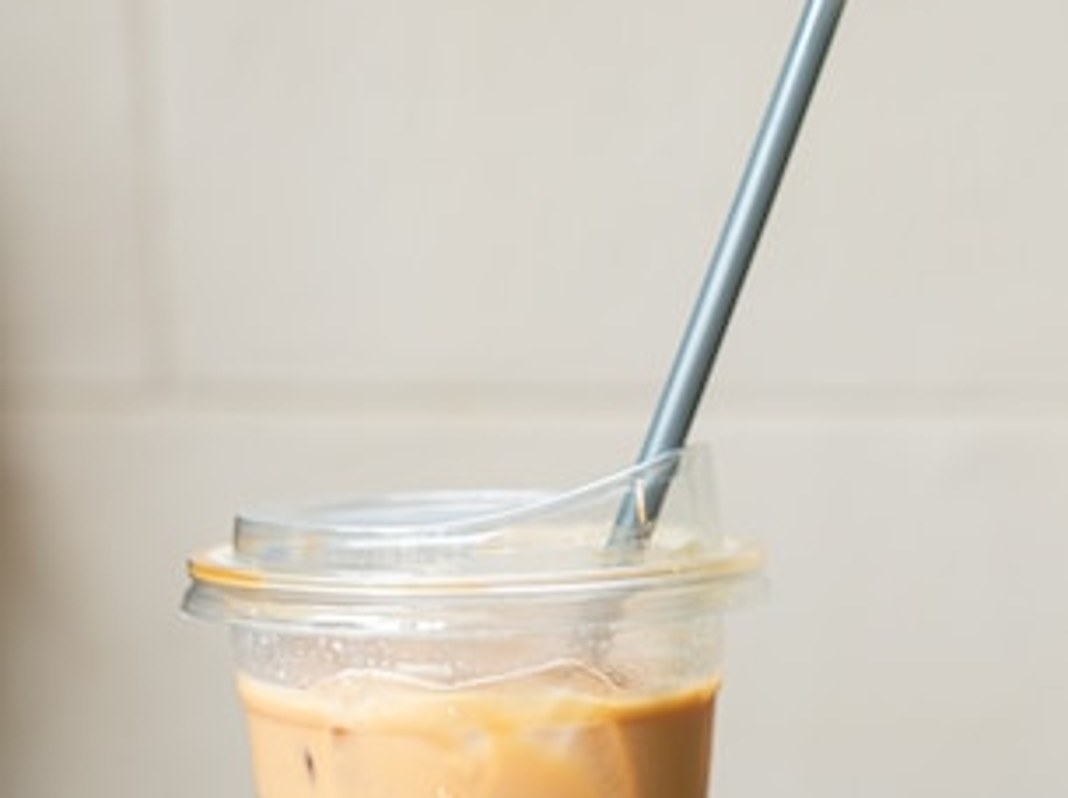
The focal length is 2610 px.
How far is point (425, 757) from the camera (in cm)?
44.9
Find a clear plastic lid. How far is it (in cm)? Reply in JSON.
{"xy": [477, 554], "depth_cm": 44.7}
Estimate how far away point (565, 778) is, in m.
0.45
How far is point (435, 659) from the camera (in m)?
0.45
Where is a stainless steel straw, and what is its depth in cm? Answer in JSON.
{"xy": [737, 246], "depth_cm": 46.9}
